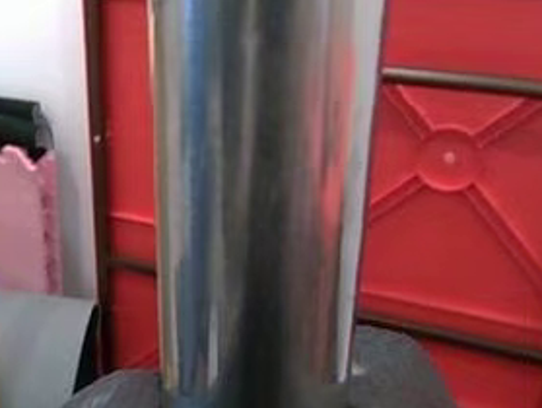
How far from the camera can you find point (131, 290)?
42.40 inches

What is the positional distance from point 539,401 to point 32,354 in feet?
1.98

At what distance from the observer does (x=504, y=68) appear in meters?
0.82

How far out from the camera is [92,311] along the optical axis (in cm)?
105.3

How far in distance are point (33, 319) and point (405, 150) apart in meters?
0.51

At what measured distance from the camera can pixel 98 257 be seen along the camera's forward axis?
41.62 inches

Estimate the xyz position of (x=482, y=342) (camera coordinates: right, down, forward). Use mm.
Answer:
(234, 157, 928)

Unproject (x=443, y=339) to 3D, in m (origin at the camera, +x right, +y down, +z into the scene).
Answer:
(0.195, 0.156, 0.940)

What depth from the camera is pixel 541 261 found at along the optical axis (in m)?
0.88

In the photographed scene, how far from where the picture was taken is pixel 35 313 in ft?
3.30

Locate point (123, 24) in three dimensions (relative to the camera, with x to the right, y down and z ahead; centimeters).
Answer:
(-17.7, -21.3, 94.3)

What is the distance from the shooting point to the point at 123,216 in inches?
40.92

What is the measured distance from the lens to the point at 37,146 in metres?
1.08

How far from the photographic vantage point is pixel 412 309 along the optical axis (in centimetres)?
94.8
